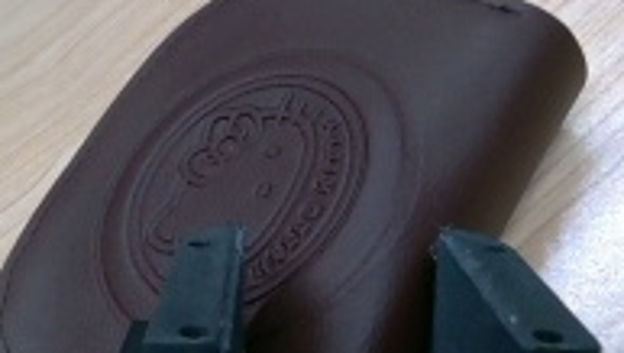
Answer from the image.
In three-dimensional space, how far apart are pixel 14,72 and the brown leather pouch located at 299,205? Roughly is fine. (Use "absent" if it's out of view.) 17 cm.
